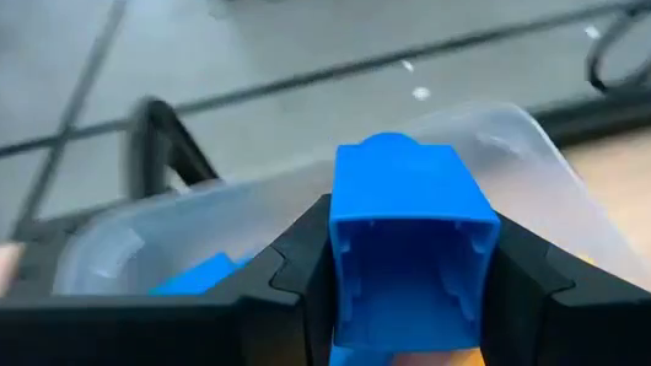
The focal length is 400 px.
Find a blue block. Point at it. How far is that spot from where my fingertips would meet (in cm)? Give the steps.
Where the fingertips would meet: pixel (392, 218), depth: about 11.0 cm
Blue block: pixel (399, 208), depth: about 7.7 cm
Ahead = object depth - fingertip depth = 7.7 - 11.0 = -3.3 cm
Right of the fingertips: about -0.2 cm
Down from the fingertips: about -0.8 cm
Total distance = sqrt(ahead^2 + right^2 + down^2) = sqrt((-3.3)^2 + (-0.2)^2 + (-0.8)^2) = 3.4 cm
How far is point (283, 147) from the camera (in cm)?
142.9
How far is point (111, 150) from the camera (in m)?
1.565
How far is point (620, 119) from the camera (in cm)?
21.3
